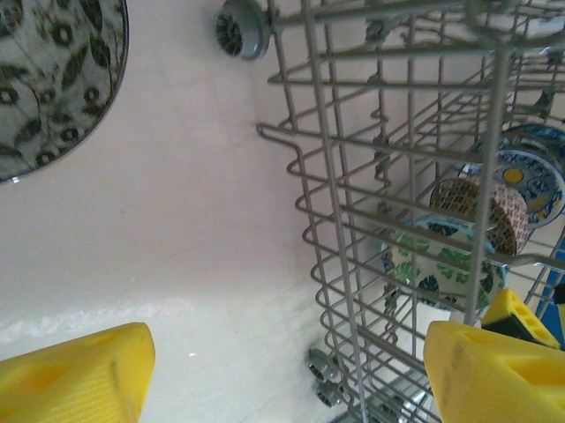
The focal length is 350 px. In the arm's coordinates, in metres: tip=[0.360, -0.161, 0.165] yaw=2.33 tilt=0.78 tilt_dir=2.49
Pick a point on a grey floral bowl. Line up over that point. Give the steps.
Grey floral bowl: pixel (53, 79)
Going straight down, the gripper lands at: (103, 214)
Gap right in the image ≈ -0.016 m
Gap up in the image ≈ 0.070 m
Image right, in the arm's axes = (cos(yaw), sin(yaw)) = (cos(2.33), sin(2.33)) = (-0.688, 0.725)
Image up, in the arm's axes = (-sin(yaw), cos(yaw)) = (-0.725, -0.688)
Move = gap right * image right + gap up * image up = -0.016 * (-0.688, 0.725) + 0.070 * (-0.725, -0.688) = (-0.040, -0.060) m
Goal = tip + move = (0.360, -0.161) + (-0.040, -0.060) = (0.320, -0.221) m
Distance to move = sqrt((-0.040)^2 + (-0.060)^2) = 0.072 m
Lined up before moving (within 0.02 m)? 0.072 >= 0.02, so no
